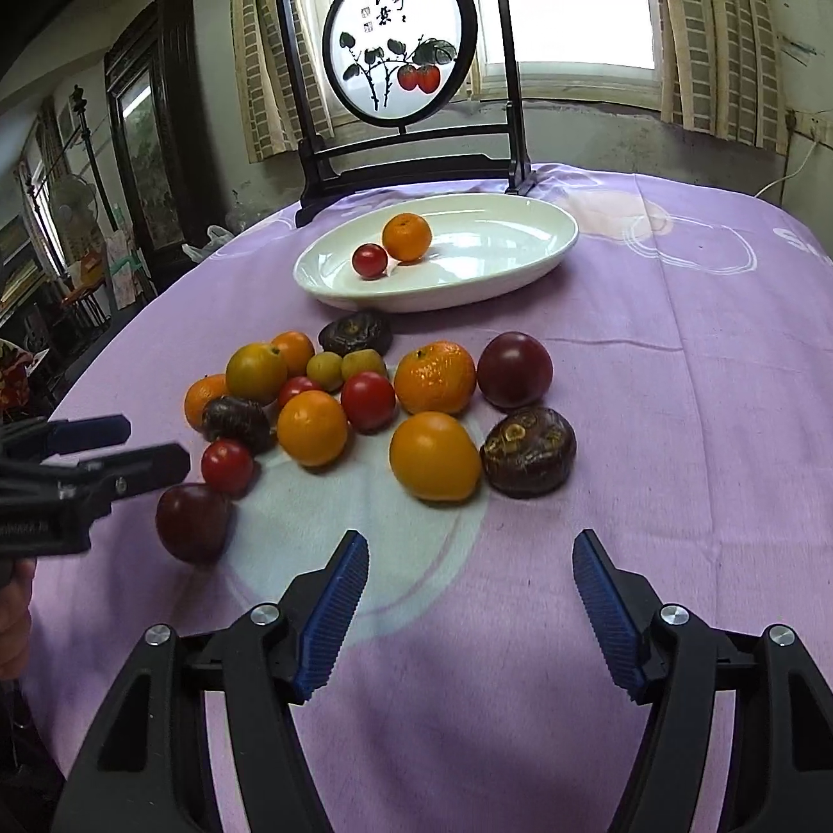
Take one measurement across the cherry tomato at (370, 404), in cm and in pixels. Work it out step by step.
Actual span ≈ 3.1 cm
Opposite edges: (356, 374), (382, 427)
Span in the image = √((382 − 356)² + (427 − 374)²) = 59 px
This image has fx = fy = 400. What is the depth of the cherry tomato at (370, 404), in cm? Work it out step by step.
Depth = focal length × actual span / span in the image = 400 × 3.1 / 59 = 21.0 cm
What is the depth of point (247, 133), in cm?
84.7
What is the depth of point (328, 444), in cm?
18.1
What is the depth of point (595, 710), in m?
0.108
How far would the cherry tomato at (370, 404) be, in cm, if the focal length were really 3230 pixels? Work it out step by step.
Depth = focal length × actual span / span in the image = 3230 × 3.1 / 59 = 169.7 cm
